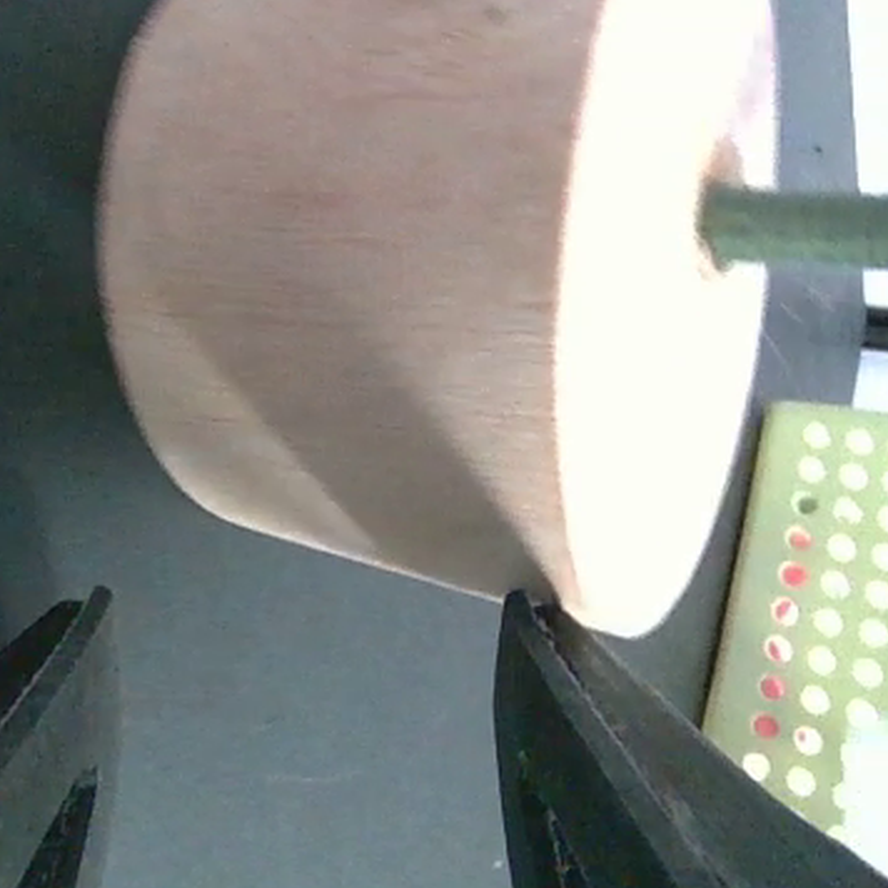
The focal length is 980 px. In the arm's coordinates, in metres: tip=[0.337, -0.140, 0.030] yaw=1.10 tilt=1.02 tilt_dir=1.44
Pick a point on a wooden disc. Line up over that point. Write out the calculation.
Wooden disc: at (432, 337)
Spot straight below the gripper: (132, 597)
Offset right in the picture ≈ -0.002 m
Offset up in the picture ≈ 0.034 m
Picture right, in the arm's axes = (cos(yaw), sin(yaw)) = (cos(1.10), sin(1.10)) = (0.454, 0.891)
Picture up, in the arm's axes = (-sin(yaw), cos(yaw)) = (-0.891, 0.454)
Move = offset right × picture right + offset up × picture up = -0.002 × (0.454, 0.891) + 0.034 × (-0.891, 0.454) = (-0.031, 0.014) m
Target = tip + move = (0.337, -0.140) + (-0.031, 0.014) = (0.306, -0.126) m
Length of the move = √((-0.031)² + 0.014²) = 0.034 m
Lined up already (within 0.02 m)? 0.034 ≥ 0.02, so no
